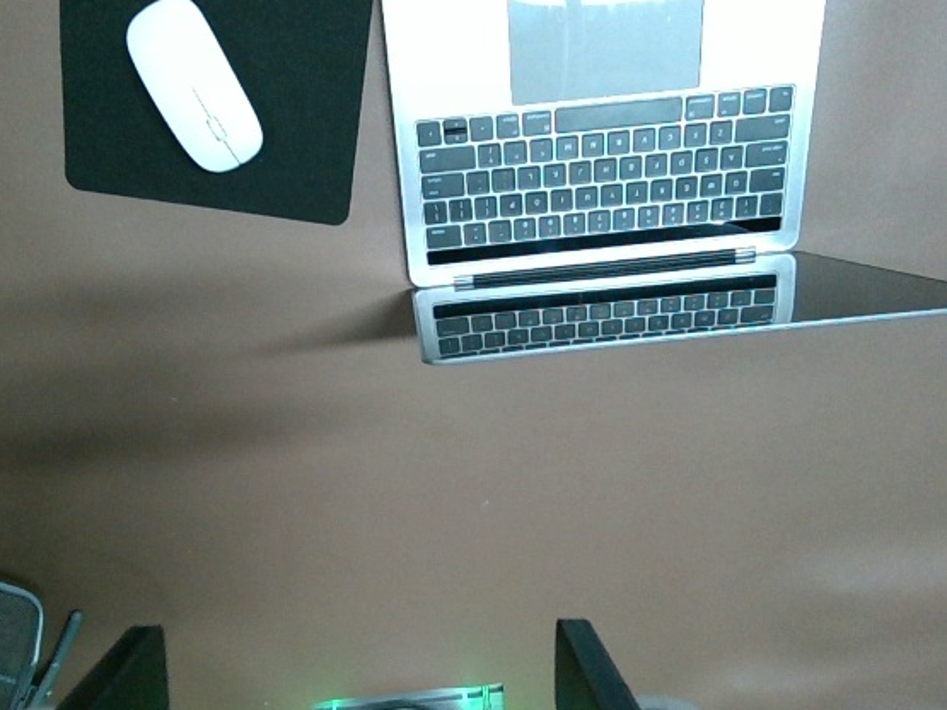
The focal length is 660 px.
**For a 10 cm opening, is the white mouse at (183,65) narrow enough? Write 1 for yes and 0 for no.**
1

